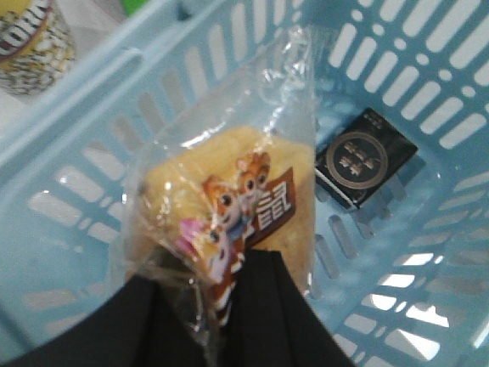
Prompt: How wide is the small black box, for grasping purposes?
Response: 2.0 inches

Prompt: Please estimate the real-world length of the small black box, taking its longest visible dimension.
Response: 3.0 inches

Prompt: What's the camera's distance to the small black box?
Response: 13.2 inches

